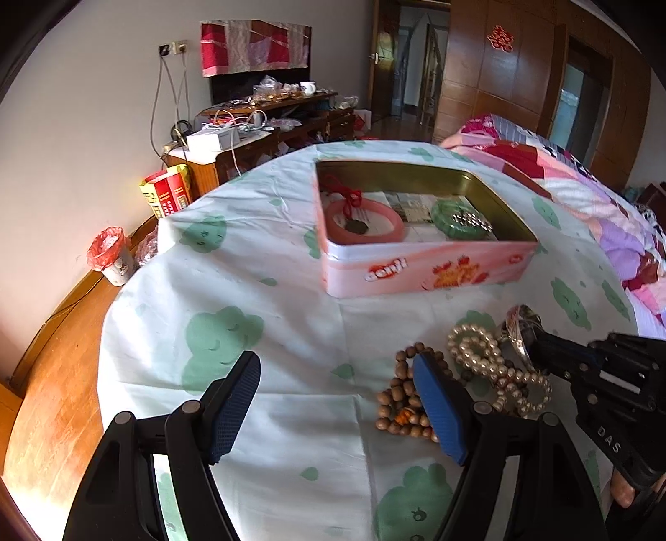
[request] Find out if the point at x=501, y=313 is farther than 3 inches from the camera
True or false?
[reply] True.
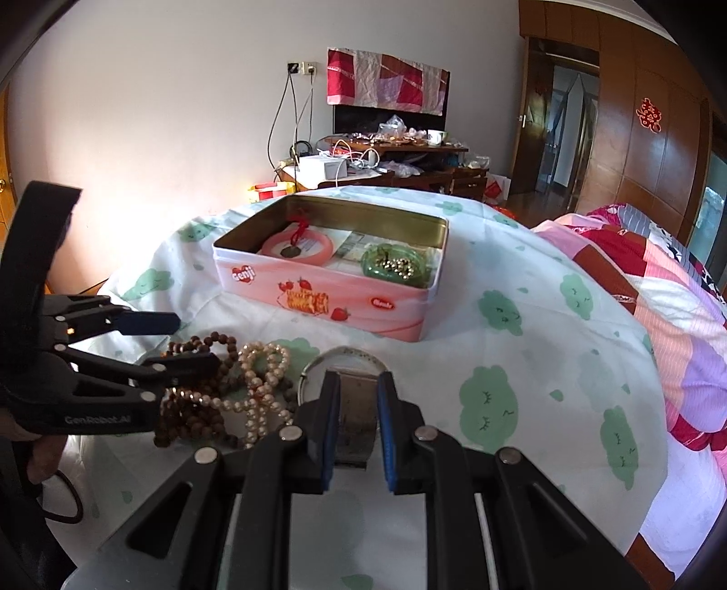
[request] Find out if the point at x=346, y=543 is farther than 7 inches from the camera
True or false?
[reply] False.
